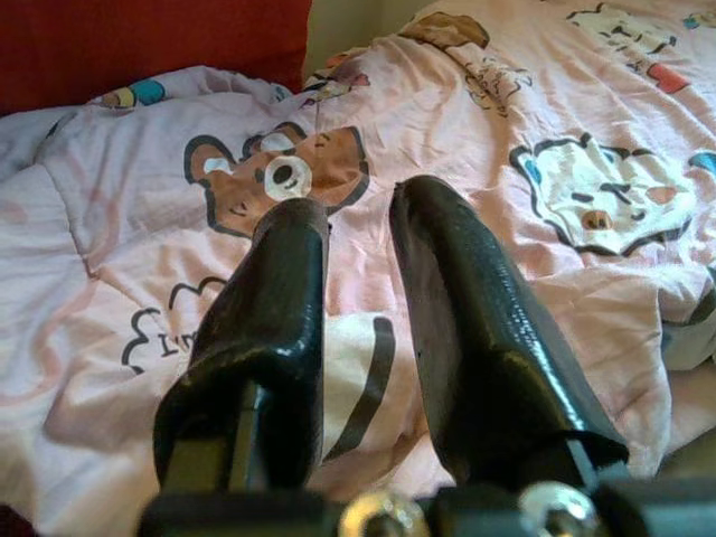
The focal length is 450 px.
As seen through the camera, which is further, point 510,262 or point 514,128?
point 514,128

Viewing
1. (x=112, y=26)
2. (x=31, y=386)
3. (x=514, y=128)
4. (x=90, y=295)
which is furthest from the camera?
(x=514, y=128)

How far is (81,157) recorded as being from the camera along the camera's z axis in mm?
372

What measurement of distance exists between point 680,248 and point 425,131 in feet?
0.95

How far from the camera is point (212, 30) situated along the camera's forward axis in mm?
539

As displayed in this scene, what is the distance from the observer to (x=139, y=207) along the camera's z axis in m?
0.39

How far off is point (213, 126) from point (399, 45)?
1.285 ft

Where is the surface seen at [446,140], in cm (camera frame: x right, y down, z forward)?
(11.1, -14.4, 52.3)

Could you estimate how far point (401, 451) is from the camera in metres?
0.23

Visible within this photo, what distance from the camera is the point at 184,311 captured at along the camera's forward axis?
1.132ft

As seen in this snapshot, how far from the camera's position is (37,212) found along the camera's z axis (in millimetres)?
330

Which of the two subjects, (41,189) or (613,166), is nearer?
(41,189)

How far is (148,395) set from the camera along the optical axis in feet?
0.91

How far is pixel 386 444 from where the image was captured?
221mm

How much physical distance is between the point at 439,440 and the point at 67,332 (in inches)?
11.68

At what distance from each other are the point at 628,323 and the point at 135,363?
11.97 inches

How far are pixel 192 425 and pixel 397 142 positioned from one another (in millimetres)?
478

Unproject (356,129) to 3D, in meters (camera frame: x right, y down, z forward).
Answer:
(0.005, -0.154, 0.514)

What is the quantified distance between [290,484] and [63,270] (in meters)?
0.32

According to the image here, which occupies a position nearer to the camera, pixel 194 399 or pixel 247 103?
pixel 194 399

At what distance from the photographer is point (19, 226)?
0.32 meters

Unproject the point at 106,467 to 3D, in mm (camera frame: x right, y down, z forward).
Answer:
(-143, 119, 261)

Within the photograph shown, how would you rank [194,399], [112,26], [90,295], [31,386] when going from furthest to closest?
1. [112,26]
2. [90,295]
3. [31,386]
4. [194,399]
